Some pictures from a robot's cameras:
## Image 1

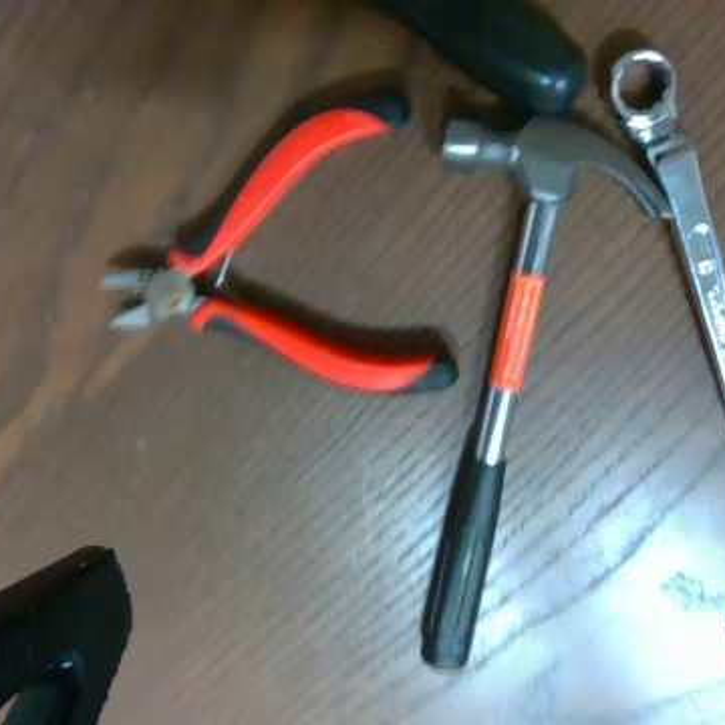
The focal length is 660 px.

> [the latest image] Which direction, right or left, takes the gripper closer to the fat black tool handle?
right
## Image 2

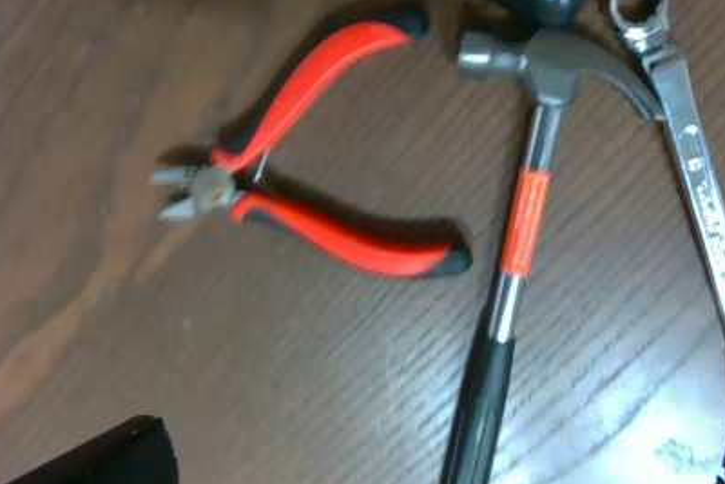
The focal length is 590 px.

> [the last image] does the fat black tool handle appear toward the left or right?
right
